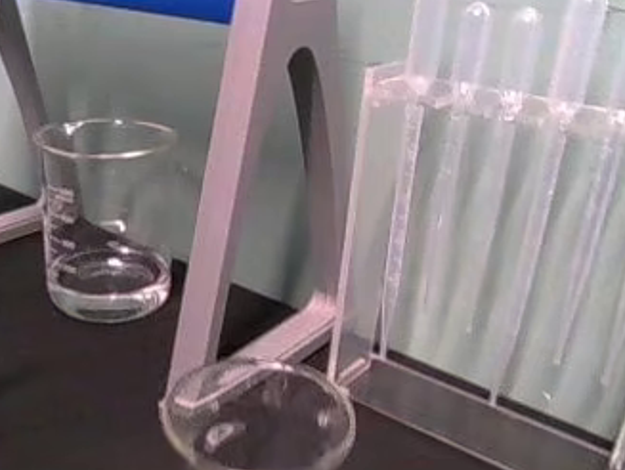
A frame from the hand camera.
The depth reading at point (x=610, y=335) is 16.4 inches.
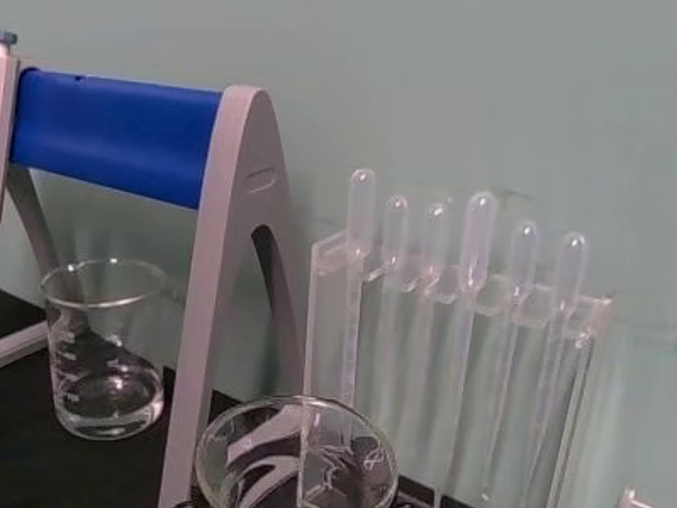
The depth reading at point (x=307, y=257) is 18.8 inches.
